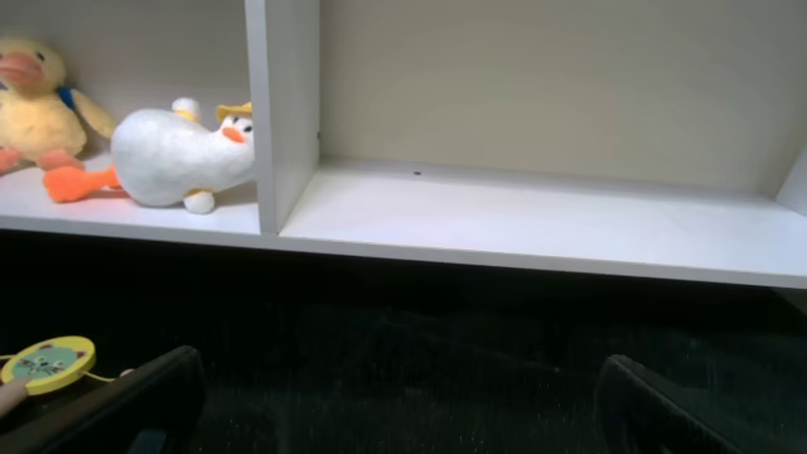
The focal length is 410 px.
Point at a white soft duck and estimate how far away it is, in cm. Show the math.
Location: (178, 162)
Edges: (146, 204), (154, 110)
Size in the image = √((154 − 146)² + (204 − 110)²) = 94 px
Physical size ≈ 8.3 cm
Distance from the camera = focal length × physical size ÷ size in the image = 410 × 8.3 ÷ 94 = 36.2 cm
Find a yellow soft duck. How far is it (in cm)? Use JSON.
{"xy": [43, 136], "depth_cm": 41.3}
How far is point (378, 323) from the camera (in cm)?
39.7
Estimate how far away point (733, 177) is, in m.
0.52
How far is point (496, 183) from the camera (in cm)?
47.6
